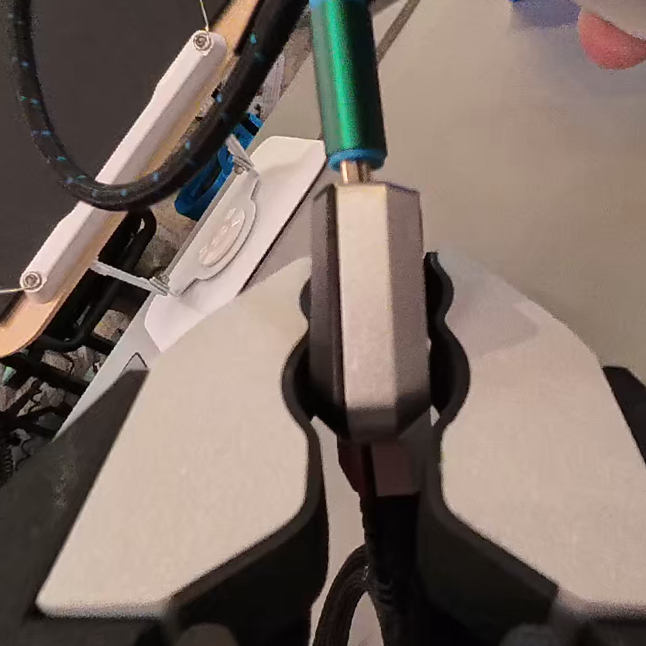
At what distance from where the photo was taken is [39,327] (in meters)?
0.435

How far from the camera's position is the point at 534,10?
380 millimetres

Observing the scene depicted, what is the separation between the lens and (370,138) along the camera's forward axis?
0.100m

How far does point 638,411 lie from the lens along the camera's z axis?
82 millimetres

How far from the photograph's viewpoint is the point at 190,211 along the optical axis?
7.383 feet

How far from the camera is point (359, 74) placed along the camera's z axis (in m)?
0.099
